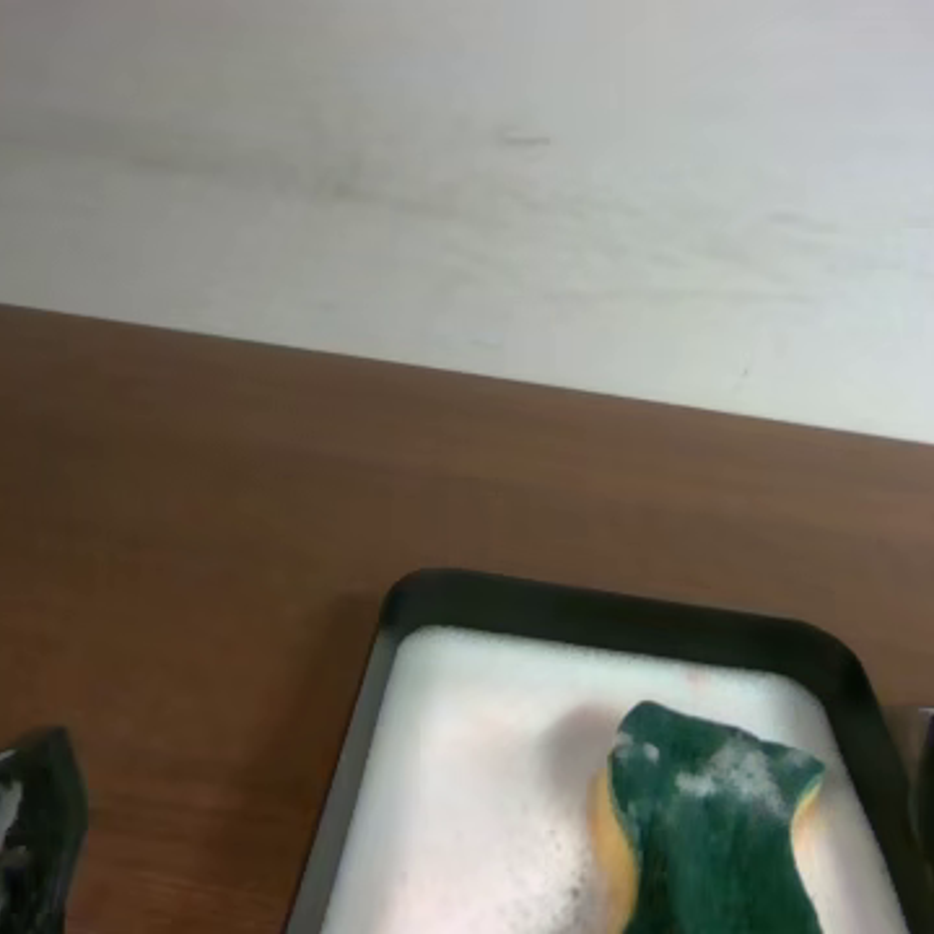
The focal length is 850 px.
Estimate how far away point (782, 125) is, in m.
0.530
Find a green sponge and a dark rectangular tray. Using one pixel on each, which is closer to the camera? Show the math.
Green sponge: at (706, 790), depth ≈ 26.9 cm
Dark rectangular tray: at (442, 598), depth ≈ 34.7 cm
Compare the depths: 26.9 < 34.7
Answer: green sponge
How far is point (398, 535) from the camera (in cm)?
43.2
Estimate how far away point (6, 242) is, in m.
0.614
